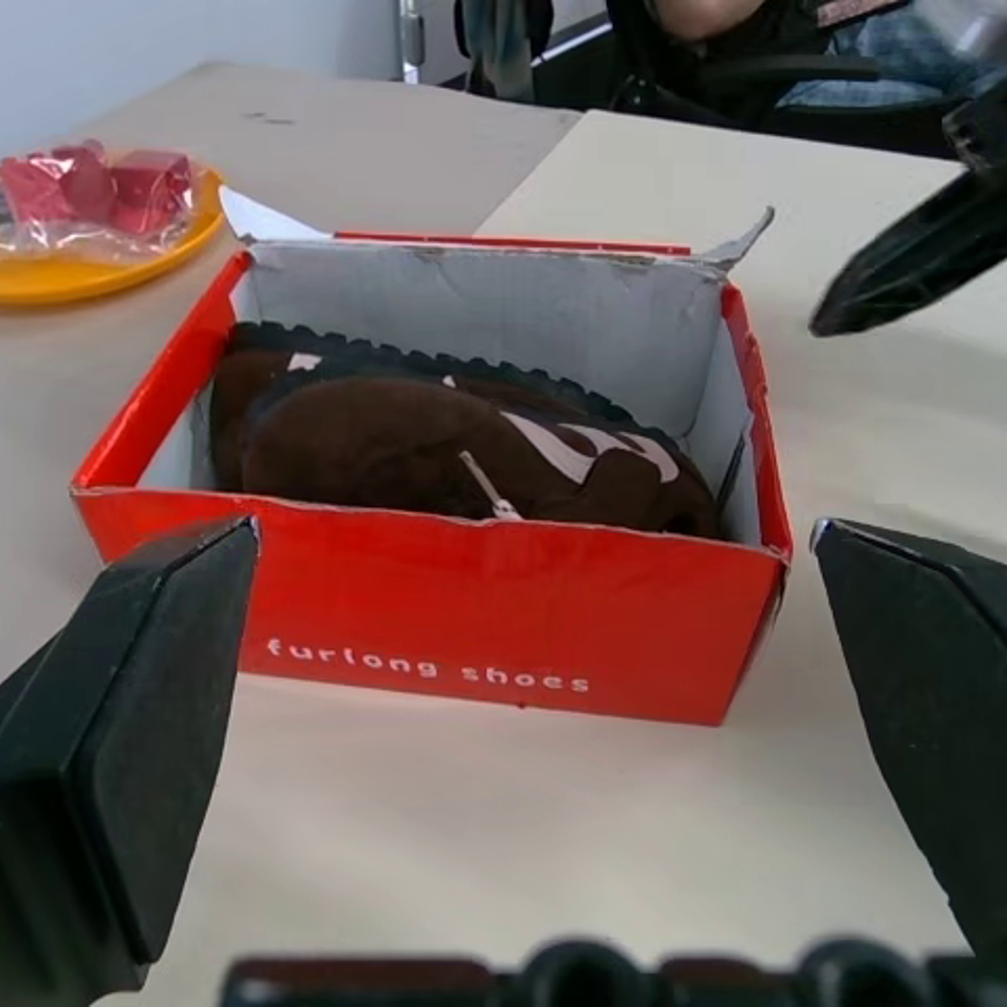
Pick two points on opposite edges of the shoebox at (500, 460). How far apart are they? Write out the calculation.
True size ~ 19.4 cm
Edges: (103, 432), (779, 480)
Size in pixels = sqrt((779 - 103)**2 + (480 - 432)**2) = 678 px
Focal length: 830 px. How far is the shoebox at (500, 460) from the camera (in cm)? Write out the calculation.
Depth = focal length * true size / size in pixels = 830 * 19.4 / 678 = 23.7 cm
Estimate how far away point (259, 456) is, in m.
0.242
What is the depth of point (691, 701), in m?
0.244
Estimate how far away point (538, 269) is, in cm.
30.1
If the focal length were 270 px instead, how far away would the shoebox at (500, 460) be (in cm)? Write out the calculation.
Depth = focal length * true size / size in pixels = 270 * 19.4 / 678 = 7.7 cm
